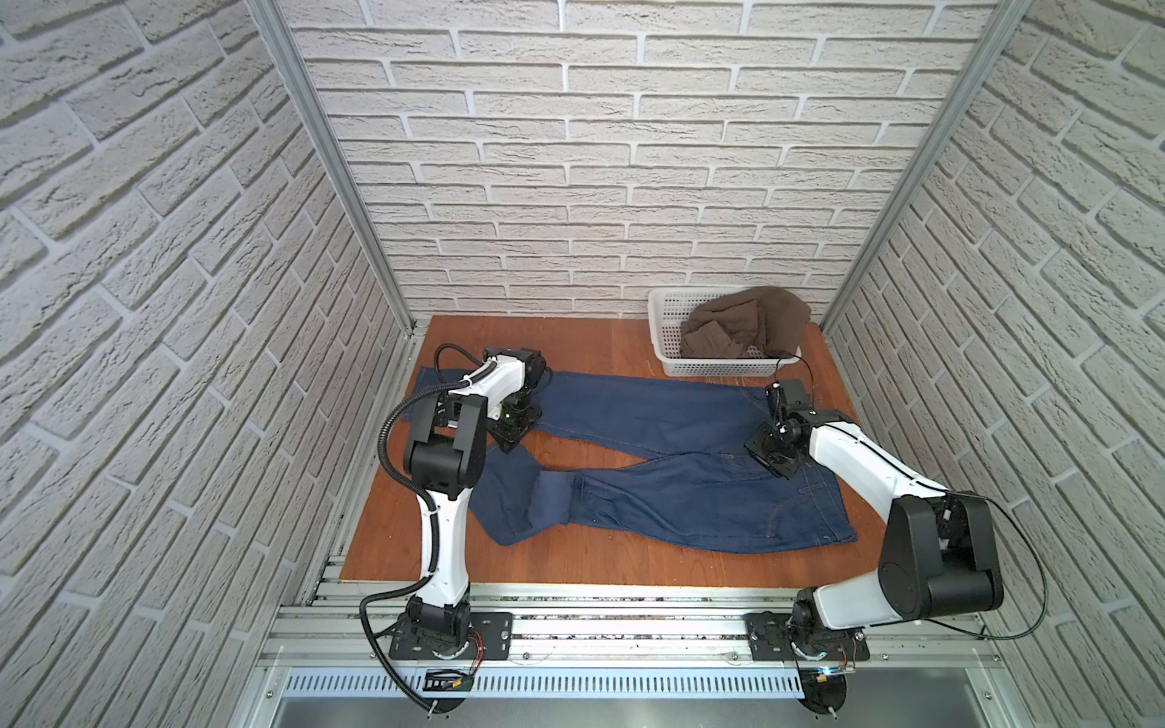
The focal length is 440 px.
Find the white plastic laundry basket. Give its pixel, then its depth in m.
(669, 308), 1.231 m
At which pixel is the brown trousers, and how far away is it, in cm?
(757, 321), 113.0 cm
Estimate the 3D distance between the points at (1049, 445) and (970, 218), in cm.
41.9
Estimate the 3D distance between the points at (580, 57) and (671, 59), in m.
0.162
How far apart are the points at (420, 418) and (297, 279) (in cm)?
44.9
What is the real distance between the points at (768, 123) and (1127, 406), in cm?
70.6
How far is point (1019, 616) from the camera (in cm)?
70.6
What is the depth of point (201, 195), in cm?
60.0
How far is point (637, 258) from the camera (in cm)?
112.8
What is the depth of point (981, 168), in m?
0.786
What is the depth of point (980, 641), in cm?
77.5
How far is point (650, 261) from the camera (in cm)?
114.2
